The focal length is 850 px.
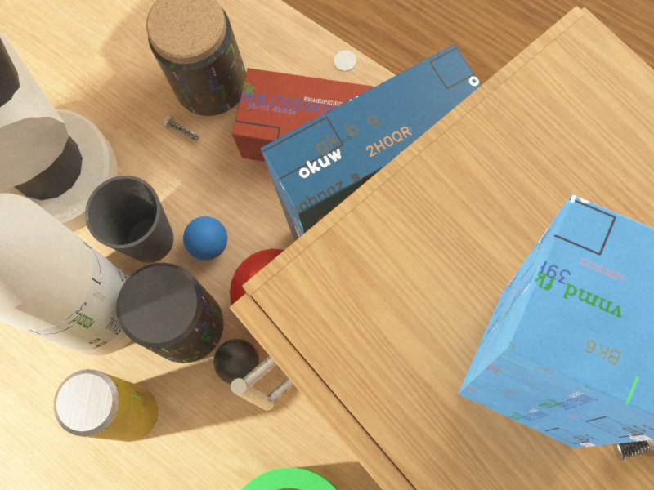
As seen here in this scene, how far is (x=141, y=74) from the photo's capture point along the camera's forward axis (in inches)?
35.04

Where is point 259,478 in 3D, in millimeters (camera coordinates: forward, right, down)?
(730, -58, 202)

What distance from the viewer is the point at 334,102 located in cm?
80.0

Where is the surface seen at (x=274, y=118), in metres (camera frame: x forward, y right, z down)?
(0.799, -0.050, -0.119)

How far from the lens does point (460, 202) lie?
1.728 feet

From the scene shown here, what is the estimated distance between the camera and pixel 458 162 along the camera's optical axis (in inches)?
21.00

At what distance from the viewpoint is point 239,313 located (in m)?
0.52

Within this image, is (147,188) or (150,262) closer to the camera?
(147,188)

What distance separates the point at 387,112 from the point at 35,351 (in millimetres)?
432

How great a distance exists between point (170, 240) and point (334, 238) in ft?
1.10

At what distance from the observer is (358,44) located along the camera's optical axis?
1607 mm

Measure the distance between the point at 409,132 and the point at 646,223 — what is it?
0.595ft

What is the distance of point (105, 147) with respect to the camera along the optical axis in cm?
83.6

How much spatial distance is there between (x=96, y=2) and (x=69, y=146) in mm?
208

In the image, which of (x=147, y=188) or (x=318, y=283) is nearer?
(x=318, y=283)

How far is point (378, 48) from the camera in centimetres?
160.3

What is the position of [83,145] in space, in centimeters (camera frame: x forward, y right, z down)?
(83.5, -24.0, -9.8)

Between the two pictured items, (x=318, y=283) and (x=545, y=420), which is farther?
(x=318, y=283)

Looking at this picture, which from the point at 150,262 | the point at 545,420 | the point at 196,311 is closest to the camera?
the point at 545,420

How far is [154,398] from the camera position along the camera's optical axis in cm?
79.7

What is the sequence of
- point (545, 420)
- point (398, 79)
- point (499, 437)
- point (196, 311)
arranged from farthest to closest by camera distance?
1. point (196, 311)
2. point (398, 79)
3. point (499, 437)
4. point (545, 420)

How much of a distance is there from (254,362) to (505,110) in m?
0.35

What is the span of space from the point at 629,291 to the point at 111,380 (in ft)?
1.54
